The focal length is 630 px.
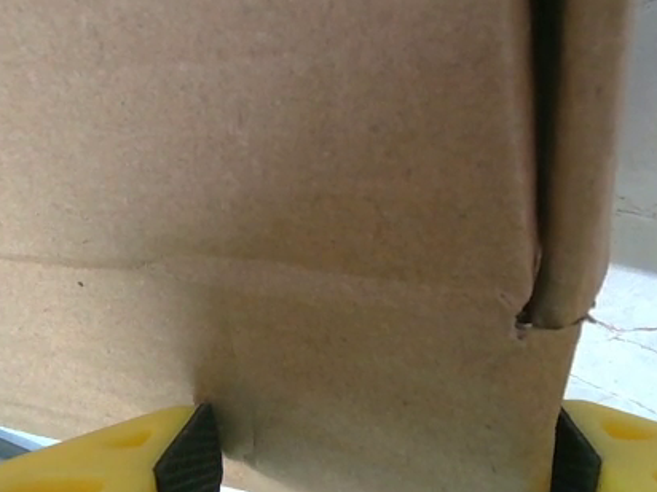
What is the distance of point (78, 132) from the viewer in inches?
3.57

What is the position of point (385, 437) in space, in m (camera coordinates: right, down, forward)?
(0.009, 0.029, 0.096)

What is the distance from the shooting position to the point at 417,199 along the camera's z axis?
0.077 m

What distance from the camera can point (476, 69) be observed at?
67mm

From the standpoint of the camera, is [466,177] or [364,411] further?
[364,411]

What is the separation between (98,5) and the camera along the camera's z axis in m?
0.079

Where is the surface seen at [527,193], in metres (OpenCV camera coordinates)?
(0.024, -0.006, 0.074)

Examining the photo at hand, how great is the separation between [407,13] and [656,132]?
0.174ft

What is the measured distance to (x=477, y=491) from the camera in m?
0.092

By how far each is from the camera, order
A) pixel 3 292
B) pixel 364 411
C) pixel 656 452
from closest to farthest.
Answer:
pixel 656 452 < pixel 364 411 < pixel 3 292

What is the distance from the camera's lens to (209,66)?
0.254 ft

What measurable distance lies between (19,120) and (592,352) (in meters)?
0.108

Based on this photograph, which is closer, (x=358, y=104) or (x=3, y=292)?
(x=358, y=104)

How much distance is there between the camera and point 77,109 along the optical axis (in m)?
0.088

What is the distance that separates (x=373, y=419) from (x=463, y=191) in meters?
0.040

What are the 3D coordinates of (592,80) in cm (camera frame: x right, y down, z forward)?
(3.4, -2.1, 7.6)

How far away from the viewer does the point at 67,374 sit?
124 mm

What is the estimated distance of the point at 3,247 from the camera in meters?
0.111

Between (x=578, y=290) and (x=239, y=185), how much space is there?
4.7 centimetres

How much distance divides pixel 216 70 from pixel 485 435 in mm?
61

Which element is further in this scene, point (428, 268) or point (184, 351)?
point (184, 351)

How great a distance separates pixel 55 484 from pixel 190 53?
5.3cm

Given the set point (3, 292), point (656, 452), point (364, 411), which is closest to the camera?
point (656, 452)
